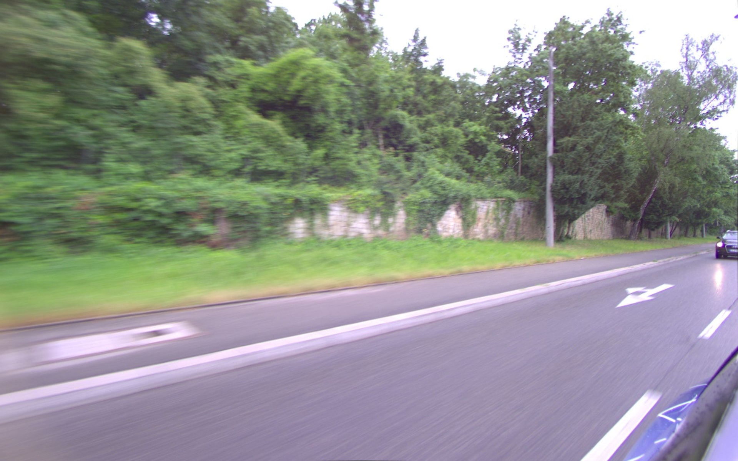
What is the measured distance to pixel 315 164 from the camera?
15.6 metres

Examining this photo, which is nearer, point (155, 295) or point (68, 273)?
point (155, 295)

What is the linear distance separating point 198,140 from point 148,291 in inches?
328

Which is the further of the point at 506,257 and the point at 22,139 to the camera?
the point at 506,257

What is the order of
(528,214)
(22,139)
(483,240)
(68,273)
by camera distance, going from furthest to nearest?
(528,214), (483,240), (22,139), (68,273)

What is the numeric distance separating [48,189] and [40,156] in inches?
68.3

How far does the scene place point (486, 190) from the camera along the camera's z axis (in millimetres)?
21851

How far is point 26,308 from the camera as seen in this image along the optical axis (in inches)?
211

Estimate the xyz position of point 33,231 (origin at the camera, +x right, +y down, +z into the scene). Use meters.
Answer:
(-7.35, 0.10, 8.48)

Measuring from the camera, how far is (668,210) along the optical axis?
34050 mm

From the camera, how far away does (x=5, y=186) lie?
27.4ft

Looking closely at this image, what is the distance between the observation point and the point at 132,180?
34.7 ft

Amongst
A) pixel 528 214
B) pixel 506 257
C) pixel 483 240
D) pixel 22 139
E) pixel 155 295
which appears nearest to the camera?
pixel 155 295

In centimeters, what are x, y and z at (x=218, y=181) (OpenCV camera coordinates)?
(-465, -139, 1222)

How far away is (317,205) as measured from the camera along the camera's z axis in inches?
546

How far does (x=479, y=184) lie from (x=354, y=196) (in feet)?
29.2

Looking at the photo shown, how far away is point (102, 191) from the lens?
958 cm

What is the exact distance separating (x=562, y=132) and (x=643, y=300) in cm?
1777

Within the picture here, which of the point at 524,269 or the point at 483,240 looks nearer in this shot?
the point at 524,269

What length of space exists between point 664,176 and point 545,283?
105 feet

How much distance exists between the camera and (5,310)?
17.0 feet

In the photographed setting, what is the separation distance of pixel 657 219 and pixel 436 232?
28877mm

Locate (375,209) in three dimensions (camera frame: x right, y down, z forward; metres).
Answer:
(0.48, -0.64, 15.82)
